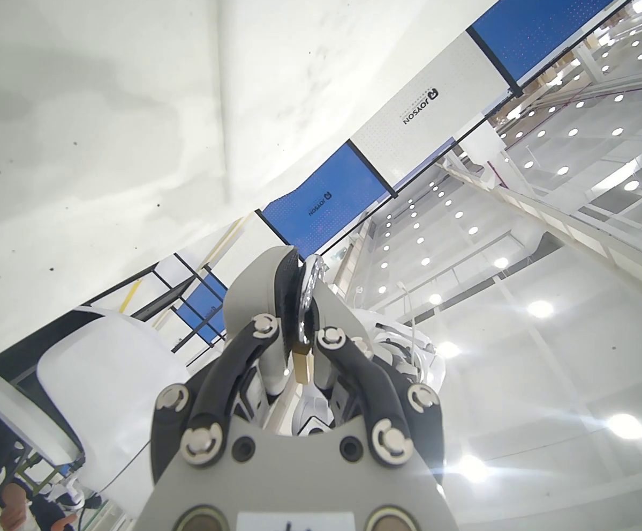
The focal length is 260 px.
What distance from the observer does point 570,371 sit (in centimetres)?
685.5

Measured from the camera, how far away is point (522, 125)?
9.717 m

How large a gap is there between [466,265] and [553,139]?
17.488 feet

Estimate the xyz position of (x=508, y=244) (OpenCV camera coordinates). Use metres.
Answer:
(6.417, -0.721, 8.946)

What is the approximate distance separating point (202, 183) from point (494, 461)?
399.63 inches

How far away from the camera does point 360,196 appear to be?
3.285 meters

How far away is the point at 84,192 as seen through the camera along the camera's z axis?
0.107 m

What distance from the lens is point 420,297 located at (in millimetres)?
9895

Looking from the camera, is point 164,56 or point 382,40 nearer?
point 164,56

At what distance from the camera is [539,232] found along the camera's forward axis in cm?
849.3

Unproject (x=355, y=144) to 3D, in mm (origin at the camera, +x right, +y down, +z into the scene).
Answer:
(402, -1419, 3057)

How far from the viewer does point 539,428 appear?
6.766m

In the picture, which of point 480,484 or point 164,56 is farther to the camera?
point 480,484

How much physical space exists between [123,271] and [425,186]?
40.694ft

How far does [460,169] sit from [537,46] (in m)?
9.188

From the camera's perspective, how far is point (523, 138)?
9571mm

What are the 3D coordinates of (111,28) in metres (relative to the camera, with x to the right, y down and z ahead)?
(-0.058, -0.066, 0.062)

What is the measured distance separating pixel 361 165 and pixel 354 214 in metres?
0.604

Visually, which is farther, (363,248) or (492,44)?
(363,248)

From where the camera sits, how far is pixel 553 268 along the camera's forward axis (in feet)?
26.220

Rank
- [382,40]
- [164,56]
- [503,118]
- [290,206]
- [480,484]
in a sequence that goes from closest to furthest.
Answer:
[164,56] → [382,40] → [290,206] → [480,484] → [503,118]

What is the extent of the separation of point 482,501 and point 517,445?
6.095 ft

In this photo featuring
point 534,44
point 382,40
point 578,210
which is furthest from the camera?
point 578,210
